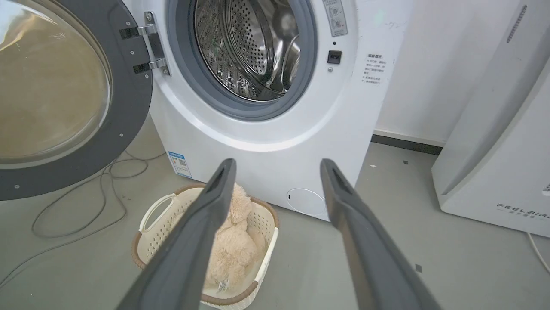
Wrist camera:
> Camera-to-spot at 60,141 range? Round it. Tell me briefly.
41 cm.
> So how far away from us is the spot at 88,54 in this picture? Round it. Tell me briefly.
38 cm, roughly.
> How much is the distance from the spot at 50,237 to the spot at 150,163? Round it. Answer in a sentence.
I get 38 cm.
